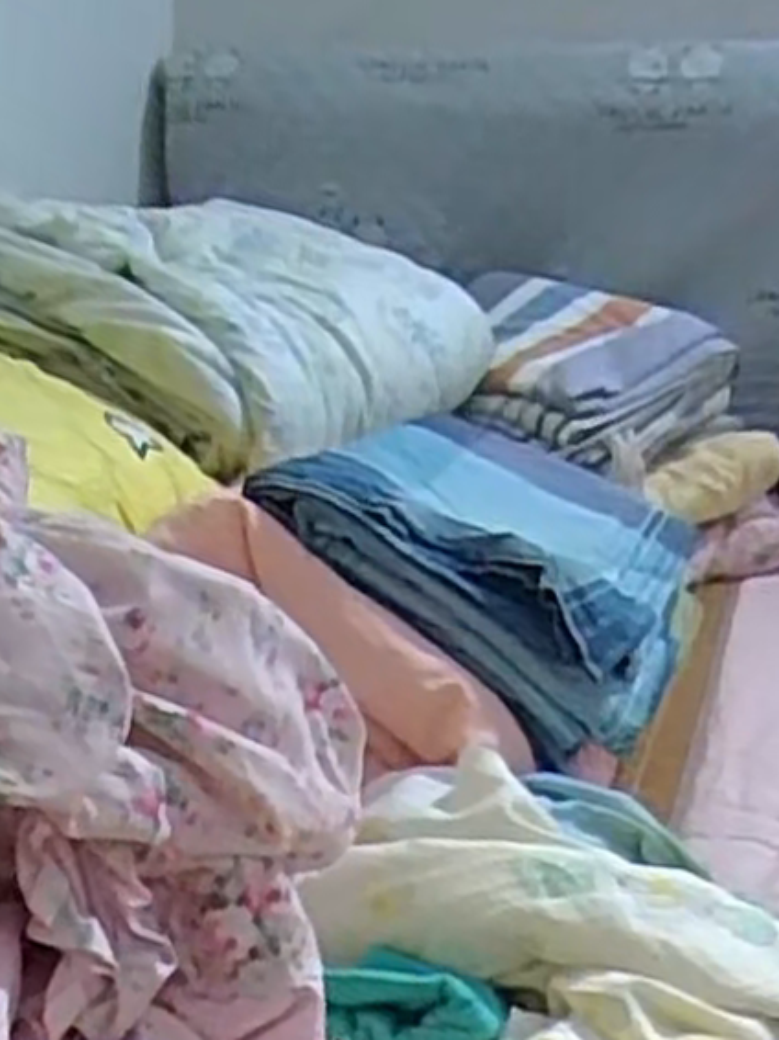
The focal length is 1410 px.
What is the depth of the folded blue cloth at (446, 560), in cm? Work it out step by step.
Edges: (303, 456), (626, 751)
True span ≈ 32.0 cm
Span in the image = √((626 − 303)² + (751 − 456)²) = 437 px
Depth = focal length × true span ÷ span in the image = 1410 × 32.0 ÷ 437 = 103.2 cm
